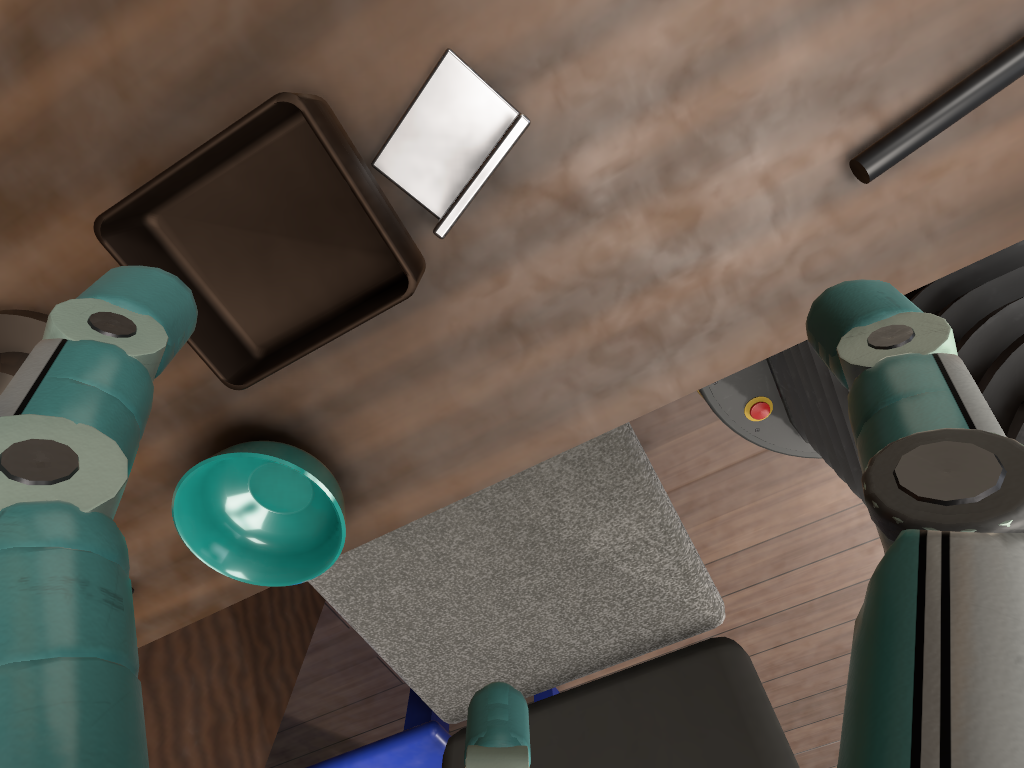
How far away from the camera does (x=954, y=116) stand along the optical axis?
0.287 meters

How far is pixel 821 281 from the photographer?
0.341 m

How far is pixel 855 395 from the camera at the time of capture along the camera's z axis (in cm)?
9.0

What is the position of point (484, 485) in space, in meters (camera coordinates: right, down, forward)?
(-0.020, 0.074, 0.404)

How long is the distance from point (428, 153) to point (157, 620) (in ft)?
1.427

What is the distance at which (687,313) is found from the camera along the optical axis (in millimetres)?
349

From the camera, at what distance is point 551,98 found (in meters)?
0.295

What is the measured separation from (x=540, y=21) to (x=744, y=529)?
1.346 metres

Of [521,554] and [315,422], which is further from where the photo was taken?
[521,554]

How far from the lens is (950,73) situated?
0.959ft

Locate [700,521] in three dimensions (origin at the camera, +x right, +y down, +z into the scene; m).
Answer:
(0.462, 0.337, 1.364)

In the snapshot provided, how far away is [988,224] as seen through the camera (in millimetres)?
327

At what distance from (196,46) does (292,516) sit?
29.4cm

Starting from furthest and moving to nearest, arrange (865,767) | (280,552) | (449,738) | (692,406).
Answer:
(692,406) → (449,738) → (280,552) → (865,767)

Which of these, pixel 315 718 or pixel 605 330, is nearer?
pixel 605 330

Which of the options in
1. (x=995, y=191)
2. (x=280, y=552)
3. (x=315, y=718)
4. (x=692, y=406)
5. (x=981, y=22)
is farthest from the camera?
(x=315, y=718)

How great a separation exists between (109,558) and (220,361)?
0.285 m

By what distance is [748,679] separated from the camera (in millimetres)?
762

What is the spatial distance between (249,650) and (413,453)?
0.947 m

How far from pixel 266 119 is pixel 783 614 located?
1.683m

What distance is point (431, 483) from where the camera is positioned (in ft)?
1.322

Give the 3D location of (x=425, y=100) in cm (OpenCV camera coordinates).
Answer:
(-4.5, -14.7, 28.9)
